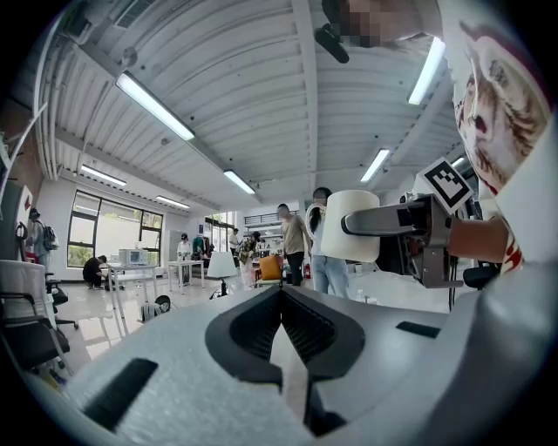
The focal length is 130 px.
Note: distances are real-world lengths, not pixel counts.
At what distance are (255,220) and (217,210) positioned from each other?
167.8 centimetres

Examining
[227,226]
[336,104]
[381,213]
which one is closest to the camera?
[381,213]

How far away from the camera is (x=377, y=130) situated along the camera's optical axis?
6.025 feet

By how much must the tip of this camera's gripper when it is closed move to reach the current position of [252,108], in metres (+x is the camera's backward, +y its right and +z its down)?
(-1.412, -0.385, -1.683)

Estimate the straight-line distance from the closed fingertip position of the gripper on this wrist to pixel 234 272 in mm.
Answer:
901

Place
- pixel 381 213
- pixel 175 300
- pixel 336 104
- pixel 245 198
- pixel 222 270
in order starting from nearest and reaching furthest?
pixel 381 213 < pixel 222 270 < pixel 336 104 < pixel 175 300 < pixel 245 198

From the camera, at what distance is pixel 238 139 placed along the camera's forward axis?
2.091 metres

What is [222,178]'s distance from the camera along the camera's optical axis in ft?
10.748

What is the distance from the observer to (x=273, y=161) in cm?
284.7

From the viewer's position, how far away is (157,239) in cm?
425.1

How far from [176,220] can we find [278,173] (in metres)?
4.866

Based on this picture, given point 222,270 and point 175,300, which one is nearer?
point 222,270

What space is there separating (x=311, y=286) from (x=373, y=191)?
159.97 inches

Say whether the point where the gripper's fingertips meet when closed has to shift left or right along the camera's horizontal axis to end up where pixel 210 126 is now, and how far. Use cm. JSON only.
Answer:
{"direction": "left", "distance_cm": 110.1}

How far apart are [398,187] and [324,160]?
3.458 metres

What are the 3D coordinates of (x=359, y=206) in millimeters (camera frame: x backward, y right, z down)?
(-166, 113, -22)

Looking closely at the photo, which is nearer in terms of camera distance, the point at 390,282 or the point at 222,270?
the point at 222,270

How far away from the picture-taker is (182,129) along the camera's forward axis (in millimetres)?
1266

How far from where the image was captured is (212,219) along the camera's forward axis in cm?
585.7

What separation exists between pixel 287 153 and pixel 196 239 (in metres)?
5.515

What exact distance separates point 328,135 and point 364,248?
8.794ft

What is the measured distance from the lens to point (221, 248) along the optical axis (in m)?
5.862

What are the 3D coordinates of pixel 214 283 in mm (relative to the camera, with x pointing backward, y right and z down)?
(-3637, -1980, 1924)

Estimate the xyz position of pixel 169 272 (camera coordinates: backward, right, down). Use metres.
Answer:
(-2.752, -2.871, 1.332)

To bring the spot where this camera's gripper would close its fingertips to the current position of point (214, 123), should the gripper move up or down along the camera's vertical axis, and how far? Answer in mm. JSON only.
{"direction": "up", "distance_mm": 1599}

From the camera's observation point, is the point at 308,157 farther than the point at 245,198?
No

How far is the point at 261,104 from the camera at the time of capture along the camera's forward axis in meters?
1.468
